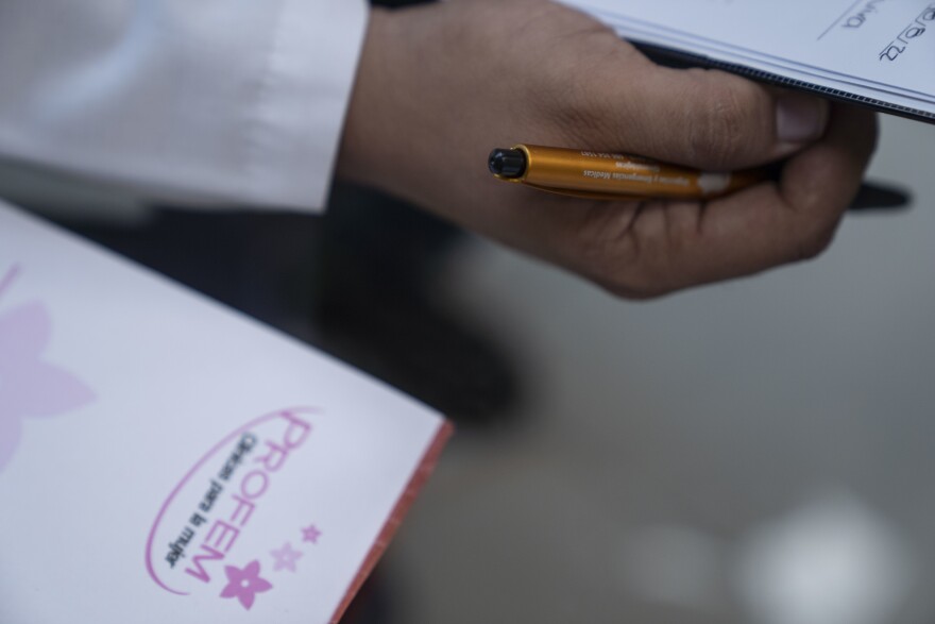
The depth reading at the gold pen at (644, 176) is 0.426 meters.
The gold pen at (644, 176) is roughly 0.012 meters across.
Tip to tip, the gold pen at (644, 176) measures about 0.135 meters.
